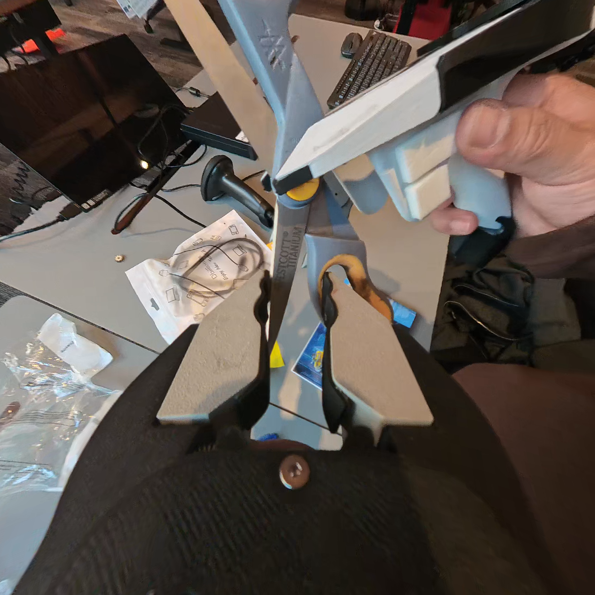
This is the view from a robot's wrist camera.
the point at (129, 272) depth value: 41.0 cm.
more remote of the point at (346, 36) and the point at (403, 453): The point at (346, 36).
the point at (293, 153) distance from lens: 9.7 cm.
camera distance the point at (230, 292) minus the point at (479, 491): 35.4 cm.
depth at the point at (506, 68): 8.7 cm.
